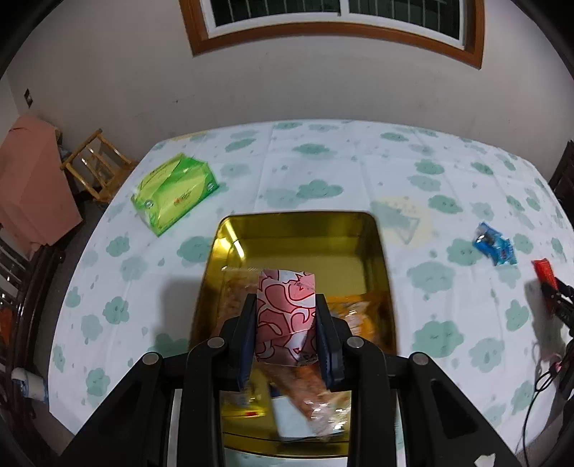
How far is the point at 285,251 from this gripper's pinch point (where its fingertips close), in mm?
138

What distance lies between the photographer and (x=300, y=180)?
342 mm

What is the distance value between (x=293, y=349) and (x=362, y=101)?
3.926ft

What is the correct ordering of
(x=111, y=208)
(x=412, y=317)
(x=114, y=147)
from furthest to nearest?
(x=114, y=147)
(x=111, y=208)
(x=412, y=317)

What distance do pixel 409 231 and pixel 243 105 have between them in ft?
3.599

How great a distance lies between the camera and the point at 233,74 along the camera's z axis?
2.788 ft

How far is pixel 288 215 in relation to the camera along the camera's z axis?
0.241m

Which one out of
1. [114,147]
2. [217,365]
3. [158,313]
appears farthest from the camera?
[114,147]

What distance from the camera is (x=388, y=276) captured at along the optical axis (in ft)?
0.595

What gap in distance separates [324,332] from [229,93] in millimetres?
1223

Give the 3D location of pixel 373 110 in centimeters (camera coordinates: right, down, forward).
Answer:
(46.2, -70.3, 94.4)

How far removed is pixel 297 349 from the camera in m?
0.094

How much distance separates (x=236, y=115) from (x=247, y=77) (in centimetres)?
22.9

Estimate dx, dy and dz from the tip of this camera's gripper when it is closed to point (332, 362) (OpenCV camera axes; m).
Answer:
(0.017, 0.007, -0.061)

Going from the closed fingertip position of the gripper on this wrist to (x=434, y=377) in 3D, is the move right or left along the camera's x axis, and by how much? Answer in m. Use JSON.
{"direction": "right", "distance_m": 0.050}

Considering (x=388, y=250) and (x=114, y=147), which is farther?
(x=114, y=147)

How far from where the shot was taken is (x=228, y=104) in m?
0.988

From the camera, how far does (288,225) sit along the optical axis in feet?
0.835

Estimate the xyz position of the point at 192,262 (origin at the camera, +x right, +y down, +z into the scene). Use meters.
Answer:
(-0.125, 0.024, 0.276)

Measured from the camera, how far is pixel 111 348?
0.209 meters

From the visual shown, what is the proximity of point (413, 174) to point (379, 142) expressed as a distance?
111 millimetres

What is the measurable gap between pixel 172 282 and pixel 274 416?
0.671 feet

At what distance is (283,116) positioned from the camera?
103.6 cm

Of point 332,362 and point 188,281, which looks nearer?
point 332,362

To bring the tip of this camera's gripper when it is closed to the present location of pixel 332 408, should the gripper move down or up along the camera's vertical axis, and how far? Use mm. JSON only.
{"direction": "down", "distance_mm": 97}

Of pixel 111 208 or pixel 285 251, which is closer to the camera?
pixel 285 251

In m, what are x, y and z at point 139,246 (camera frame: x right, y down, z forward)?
(-0.239, 0.004, 0.305)
